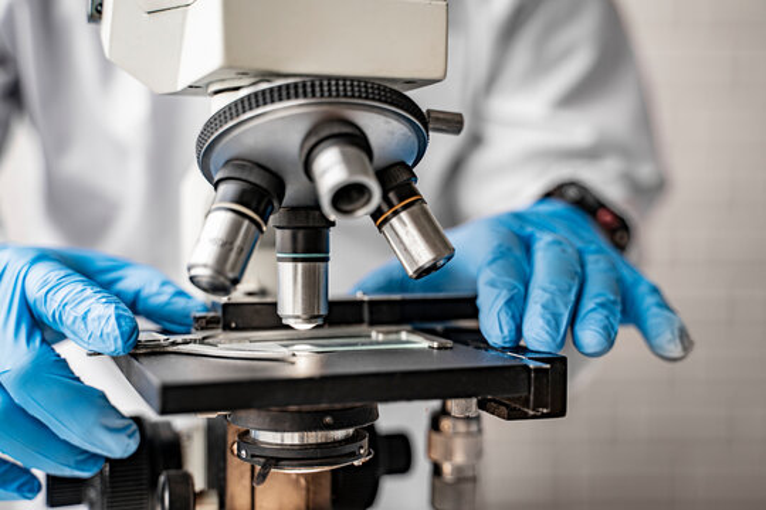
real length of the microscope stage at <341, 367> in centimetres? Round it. 16 cm
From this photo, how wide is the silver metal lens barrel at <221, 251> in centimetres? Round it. 2 cm
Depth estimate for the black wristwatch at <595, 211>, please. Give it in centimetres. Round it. 68 cm
